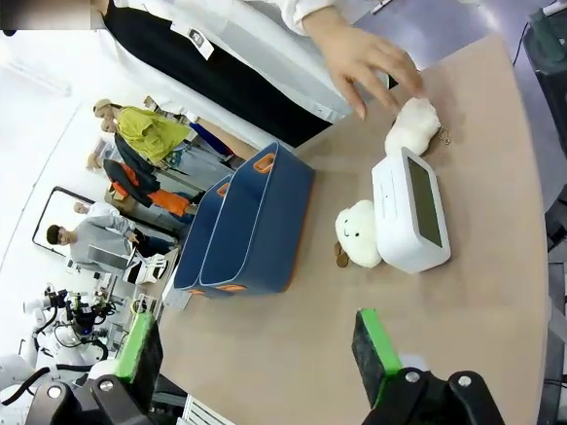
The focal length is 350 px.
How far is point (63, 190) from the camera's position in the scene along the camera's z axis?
13.483ft

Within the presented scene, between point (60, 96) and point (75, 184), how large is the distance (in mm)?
1367

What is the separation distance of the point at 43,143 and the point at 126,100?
4.386ft

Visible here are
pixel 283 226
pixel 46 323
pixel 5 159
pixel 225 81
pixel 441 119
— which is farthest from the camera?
pixel 5 159

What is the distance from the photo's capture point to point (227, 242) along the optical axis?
740 millimetres

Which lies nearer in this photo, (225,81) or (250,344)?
(250,344)

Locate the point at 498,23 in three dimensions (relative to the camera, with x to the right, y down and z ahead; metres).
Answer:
(1.128, -1.003, 1.414)

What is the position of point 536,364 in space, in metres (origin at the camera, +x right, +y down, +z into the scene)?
(0.214, 0.127, 0.222)

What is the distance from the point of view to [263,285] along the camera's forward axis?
1.881 feet

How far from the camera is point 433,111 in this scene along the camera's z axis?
427mm

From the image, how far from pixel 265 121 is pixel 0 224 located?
14.514 ft

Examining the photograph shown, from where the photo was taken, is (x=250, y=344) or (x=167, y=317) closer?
(x=250, y=344)

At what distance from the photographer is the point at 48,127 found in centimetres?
404.8

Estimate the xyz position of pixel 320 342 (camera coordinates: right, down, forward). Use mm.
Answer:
(52, 181, 465)

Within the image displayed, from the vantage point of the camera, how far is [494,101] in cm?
36.6

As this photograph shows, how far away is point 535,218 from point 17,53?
220.42 inches

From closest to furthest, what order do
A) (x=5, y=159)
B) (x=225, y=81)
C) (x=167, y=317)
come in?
(x=225, y=81)
(x=167, y=317)
(x=5, y=159)

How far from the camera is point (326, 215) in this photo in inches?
22.99

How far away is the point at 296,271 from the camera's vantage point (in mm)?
589

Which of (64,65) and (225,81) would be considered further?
(64,65)

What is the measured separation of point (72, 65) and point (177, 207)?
249.8 centimetres

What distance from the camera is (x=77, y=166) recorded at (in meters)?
4.281

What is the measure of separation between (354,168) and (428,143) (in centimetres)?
15.1
